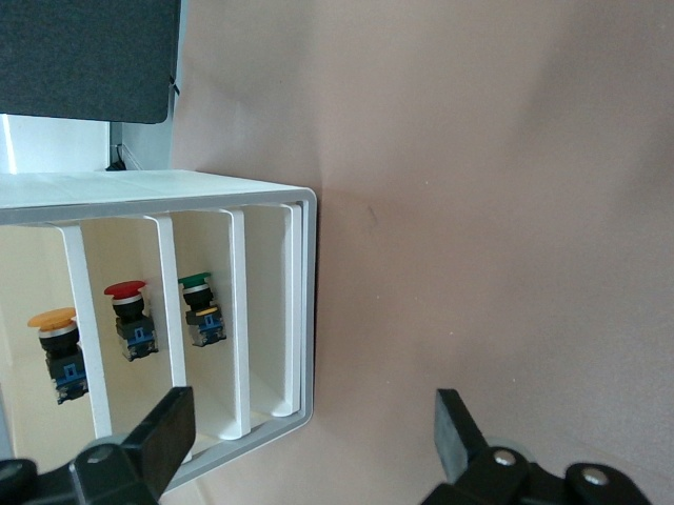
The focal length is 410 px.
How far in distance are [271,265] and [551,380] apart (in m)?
0.306

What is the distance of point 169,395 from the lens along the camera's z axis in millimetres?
140

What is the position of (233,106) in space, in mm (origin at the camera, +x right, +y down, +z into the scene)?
(-144, -202, 545)

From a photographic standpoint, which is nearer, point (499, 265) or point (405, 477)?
point (499, 265)

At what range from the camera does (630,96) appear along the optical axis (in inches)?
8.40

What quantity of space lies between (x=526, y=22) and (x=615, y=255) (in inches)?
5.92

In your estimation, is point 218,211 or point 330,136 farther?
point 330,136

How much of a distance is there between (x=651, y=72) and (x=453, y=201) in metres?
0.134

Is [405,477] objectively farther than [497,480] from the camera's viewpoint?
Yes

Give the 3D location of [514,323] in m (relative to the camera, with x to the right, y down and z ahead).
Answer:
(0.120, 0.046, 0.281)

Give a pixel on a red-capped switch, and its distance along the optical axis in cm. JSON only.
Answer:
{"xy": [129, 316], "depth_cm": 41.6}

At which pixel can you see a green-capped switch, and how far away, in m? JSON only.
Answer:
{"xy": [200, 306], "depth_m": 0.443}

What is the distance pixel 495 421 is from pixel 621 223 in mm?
166

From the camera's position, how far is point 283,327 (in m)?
0.478

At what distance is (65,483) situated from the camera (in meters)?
0.100

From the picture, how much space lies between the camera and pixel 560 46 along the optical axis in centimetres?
23.6

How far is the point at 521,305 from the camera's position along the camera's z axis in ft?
0.901

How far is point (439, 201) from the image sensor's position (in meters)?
0.314

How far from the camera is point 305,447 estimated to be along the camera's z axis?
518 millimetres
